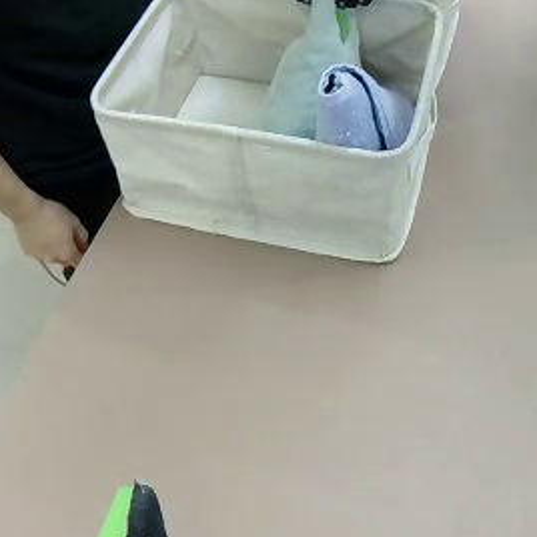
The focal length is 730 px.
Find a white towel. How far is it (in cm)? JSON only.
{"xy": [363, 115], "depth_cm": 55.2}
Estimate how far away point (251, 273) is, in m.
0.66
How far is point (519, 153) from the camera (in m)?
0.73
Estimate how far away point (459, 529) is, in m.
0.53
